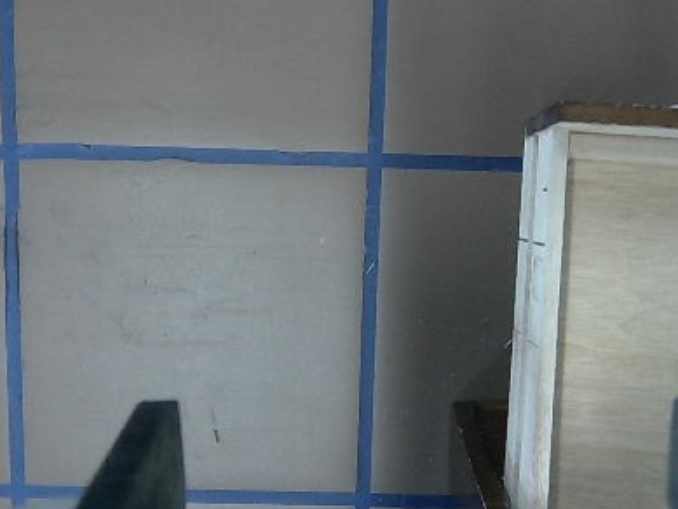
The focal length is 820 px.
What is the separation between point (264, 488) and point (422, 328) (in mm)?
157

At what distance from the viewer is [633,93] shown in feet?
1.712

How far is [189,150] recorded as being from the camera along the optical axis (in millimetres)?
535

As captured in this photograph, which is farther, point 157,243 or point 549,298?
point 157,243

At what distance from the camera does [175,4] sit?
51.9cm

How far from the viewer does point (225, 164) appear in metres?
0.536

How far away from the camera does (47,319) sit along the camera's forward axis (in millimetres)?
557

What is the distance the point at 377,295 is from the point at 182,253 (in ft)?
0.437

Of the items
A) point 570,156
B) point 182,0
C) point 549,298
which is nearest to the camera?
point 549,298

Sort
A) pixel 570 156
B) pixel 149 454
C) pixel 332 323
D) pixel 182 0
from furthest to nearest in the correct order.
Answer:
pixel 332 323, pixel 182 0, pixel 570 156, pixel 149 454

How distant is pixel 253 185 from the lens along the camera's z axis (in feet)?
1.766

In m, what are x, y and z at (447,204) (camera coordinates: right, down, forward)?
(0.072, -0.033, 0.537)

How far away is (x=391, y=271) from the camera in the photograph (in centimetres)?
54.6

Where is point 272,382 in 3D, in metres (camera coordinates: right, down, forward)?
(-0.045, 0.087, 0.561)

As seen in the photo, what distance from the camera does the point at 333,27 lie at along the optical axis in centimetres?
51.9

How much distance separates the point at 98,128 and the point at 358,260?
19.1 centimetres

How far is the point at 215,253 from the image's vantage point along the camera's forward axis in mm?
547

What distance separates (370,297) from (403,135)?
0.111 meters

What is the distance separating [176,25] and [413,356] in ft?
0.882

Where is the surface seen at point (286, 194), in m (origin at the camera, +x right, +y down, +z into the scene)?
(-0.034, -0.040, 0.539)

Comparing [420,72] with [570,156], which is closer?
[570,156]

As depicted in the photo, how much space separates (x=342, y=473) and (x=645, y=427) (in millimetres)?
221
